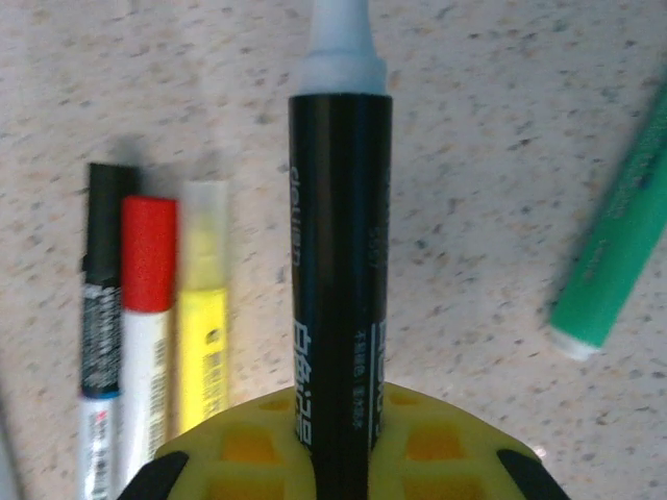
How far off is the green pen seen at x=614, y=255 from whoever took this picture in metres? Number only.
0.114

Compare the depth of the point at x=438, y=443 and the point at x=425, y=238. Which is farther?
point at x=425, y=238

Work out which of the black pen seen at x=339, y=260 and the point at x=136, y=91 is closer to the camera.
black pen seen at x=339, y=260

Quick one: depth of the point at x=194, y=272 in metres? Number only.
0.132

Find the difference in distance from the camera, the point at x=93, y=429 versus the point at x=641, y=52. Answer in metres. Number only.
0.029

